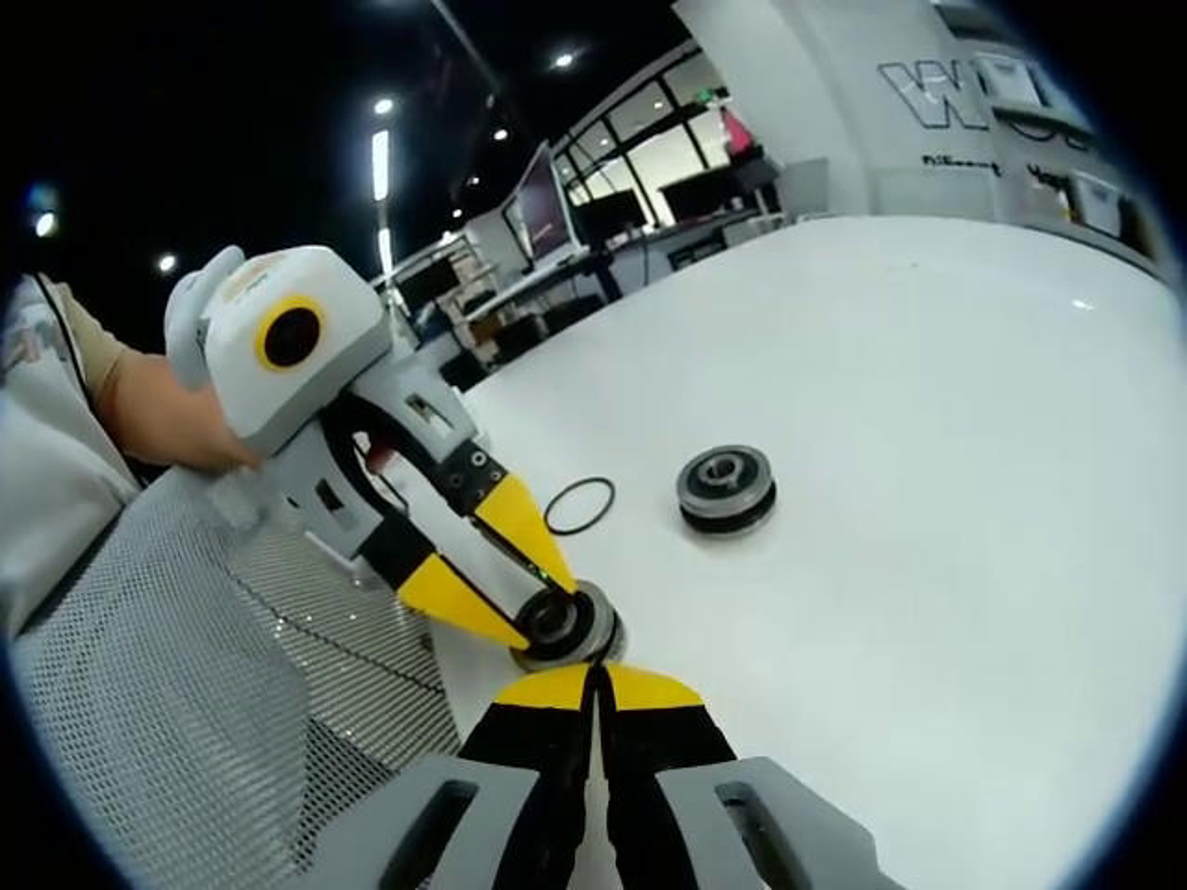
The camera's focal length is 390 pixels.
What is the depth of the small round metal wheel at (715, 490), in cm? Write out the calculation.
Actual size ≈ 4.2 cm
Edge pixels: (677, 490), (776, 490)
Size in pixels = 776 - 677 = 99 px
Depth = focal length × actual size / size in pixels = 390 × 4.2 / 99 = 16.5 cm
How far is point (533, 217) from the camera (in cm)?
78.8
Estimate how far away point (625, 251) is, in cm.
197.8
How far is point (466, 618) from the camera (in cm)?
12.6
